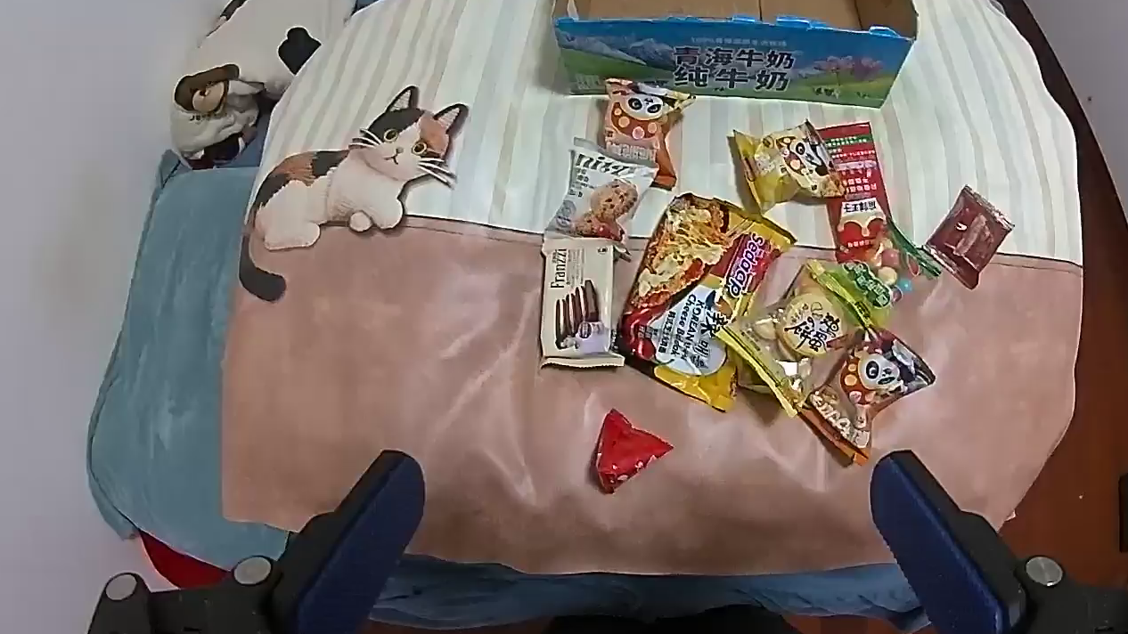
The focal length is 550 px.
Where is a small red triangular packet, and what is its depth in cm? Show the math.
Location: (628, 447)
Opposite edges: (601, 492), (641, 428)
Size in pixels = sqrt((641 - 601)^2 + (492 - 428)^2) = 75 px
Physical size: about 6.5 cm
Depth = focal length * physical size / size in pixels = 550 * 6.5 / 75 = 47.7 cm
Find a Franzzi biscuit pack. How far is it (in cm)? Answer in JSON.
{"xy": [579, 304], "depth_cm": 47.9}
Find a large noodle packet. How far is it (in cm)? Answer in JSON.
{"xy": [699, 296], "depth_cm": 47.1}
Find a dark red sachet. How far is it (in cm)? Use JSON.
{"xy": [968, 235], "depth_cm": 48.4}
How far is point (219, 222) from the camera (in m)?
0.76
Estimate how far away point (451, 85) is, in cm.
52.0
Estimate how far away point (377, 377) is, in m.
0.45
